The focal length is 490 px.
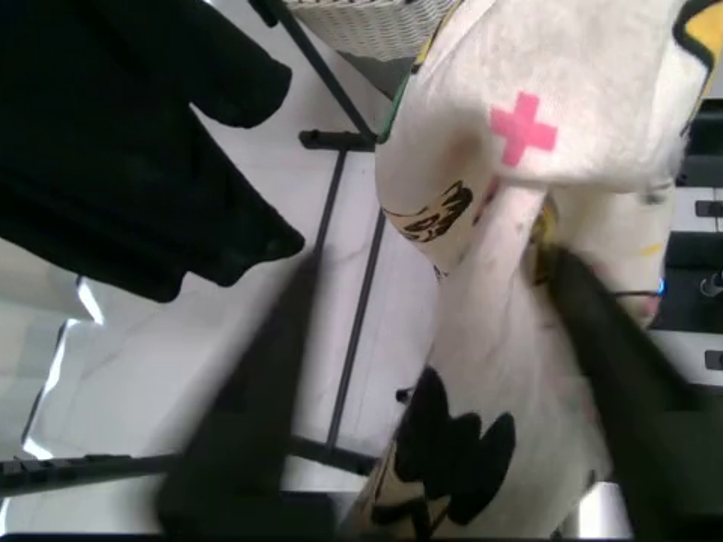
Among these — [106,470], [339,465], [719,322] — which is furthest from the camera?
[339,465]

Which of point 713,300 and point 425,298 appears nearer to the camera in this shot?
point 713,300

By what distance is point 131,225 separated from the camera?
0.611m

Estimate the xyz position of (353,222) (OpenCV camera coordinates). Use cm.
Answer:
(-1.7, -11.8, 118.6)

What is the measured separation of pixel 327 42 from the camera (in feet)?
2.899

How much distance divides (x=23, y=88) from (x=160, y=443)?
3.301ft

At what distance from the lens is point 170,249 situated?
2.273ft

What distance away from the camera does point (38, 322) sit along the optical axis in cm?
134.2

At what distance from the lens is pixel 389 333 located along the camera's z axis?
1074 millimetres

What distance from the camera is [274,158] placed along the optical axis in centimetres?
132.0

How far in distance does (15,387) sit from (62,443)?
0.193m

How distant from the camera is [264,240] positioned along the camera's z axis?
2.492 ft

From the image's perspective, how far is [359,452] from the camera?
3.365 ft

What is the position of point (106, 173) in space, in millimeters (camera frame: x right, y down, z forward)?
(-262, -100, 520)

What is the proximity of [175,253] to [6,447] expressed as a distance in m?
0.973

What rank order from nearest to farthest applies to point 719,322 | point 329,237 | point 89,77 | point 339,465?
1. point 719,322
2. point 89,77
3. point 339,465
4. point 329,237

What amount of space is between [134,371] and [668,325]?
1.281m

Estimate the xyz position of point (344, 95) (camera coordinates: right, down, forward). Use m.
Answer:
(-0.033, -0.364, 1.015)

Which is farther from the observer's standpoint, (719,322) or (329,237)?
(329,237)

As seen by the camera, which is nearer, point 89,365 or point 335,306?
point 335,306

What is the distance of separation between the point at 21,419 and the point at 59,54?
4.190 feet

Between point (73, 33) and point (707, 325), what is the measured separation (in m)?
0.503

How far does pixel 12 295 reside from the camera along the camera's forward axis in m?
1.266
